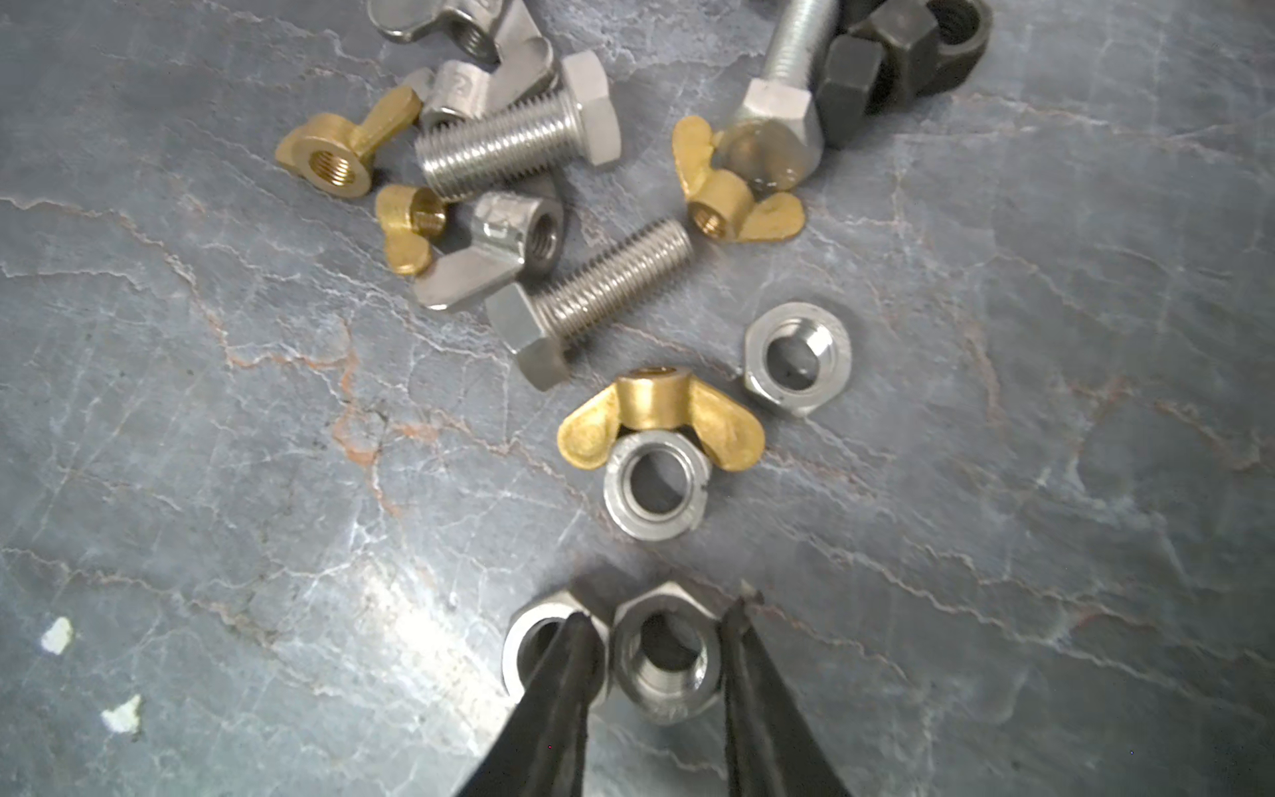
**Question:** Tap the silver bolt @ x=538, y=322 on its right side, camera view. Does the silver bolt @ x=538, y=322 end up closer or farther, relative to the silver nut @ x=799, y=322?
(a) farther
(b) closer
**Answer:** (a)

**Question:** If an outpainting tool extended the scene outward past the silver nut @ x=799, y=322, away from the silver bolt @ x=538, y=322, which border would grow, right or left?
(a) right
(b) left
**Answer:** (a)

